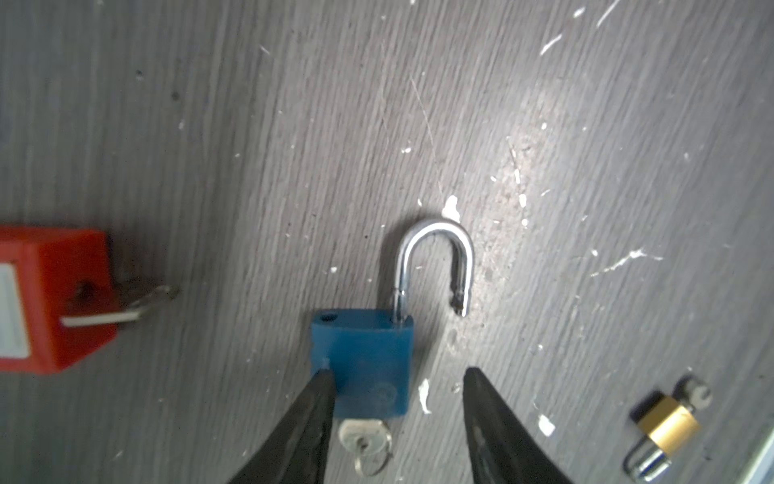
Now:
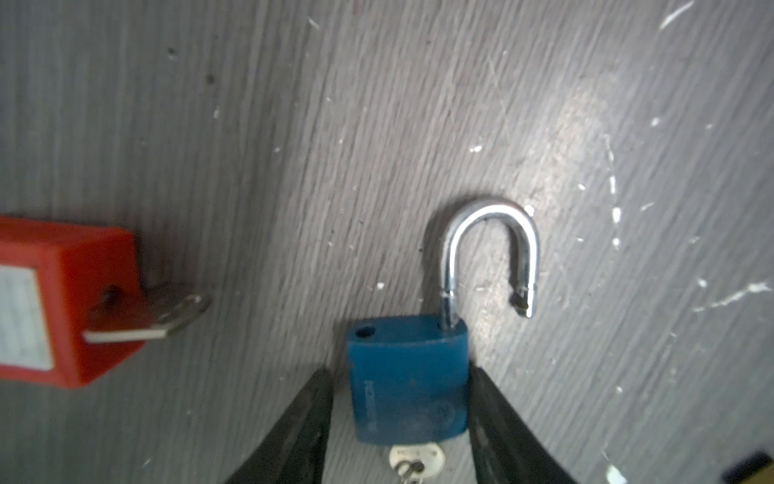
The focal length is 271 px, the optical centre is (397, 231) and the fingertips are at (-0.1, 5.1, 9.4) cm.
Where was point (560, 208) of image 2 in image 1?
[478, 197]
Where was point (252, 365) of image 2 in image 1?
[220, 349]
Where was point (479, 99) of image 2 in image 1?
[406, 110]
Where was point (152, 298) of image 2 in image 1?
[124, 290]
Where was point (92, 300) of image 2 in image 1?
[67, 293]
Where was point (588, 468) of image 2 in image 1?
[523, 418]
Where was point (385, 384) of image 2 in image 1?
[340, 363]
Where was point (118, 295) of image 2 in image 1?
[91, 288]
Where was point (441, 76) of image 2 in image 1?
[374, 92]
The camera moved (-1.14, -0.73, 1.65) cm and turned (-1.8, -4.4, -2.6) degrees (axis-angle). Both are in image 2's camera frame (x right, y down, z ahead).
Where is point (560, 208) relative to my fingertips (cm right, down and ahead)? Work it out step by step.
Same point in image 1: (478, 197)
Lens distortion: small
Without the rotation = (478, 197) rotated by (1.8, 4.4, 2.6) degrees = (503, 192)
Parallax in x = 503 − 560 = -57 px
Pixels from centre = 503 − 397 = 106 px
Depth = (focal length × move right − pixels from centre × move ahead) ÷ parallax = (271 × (-1.14) − 106 × 1.65) ÷ (-57) = (-308.94 − 174.9) ÷ (-57) = -483.84 ÷ (-57) = 8.5 cm
Right of the camera = (x − centre x) × depth ÷ focal length = (560 − 397) × 8.5 ÷ 271 = 5.1 cm
Down from the camera = (y − centre y) × depth ÷ focal length = (208 − 231) × 8.5 ÷ 271 = -0.7 cm
Offset = (right, down, depth) − fingertips = (5.1, -0.7, 8.5) − (-0.1, 5.1, 9.4) = (5.2, -5.8, -0.9) cm
If I closed now, would that point be between the fingertips? no
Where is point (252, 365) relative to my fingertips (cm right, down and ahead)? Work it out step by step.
Same point in image 1: (220, 349)
Lens distortion: small
Without the rotation = (220, 349) rotated by (1.8, 4.4, 2.6) degrees = (246, 327)
Parallax in y = 327 − 365 = -38 px
Pixels from centre = 327 − 231 = 96 px
Depth = (focal length × move down − pixels from centre × move ahead) ÷ parallax = (271 × (-0.73) − 96 × 1.65) ÷ (-38) = (-197.83 − 158.4) ÷ (-38) = -356.23 ÷ (-38) = 9.4 cm
Right of the camera ≈ -5.0 cm
Down from the camera ≈ 4.3 cm
Offset = (right, down, depth) − fingertips = (-5.0, 4.3, 9.4) − (-0.1, 5.1, 9.4) = (-4.9, -0.8, 0.0) cm
If I closed now, would that point be between the fingertips? maybe
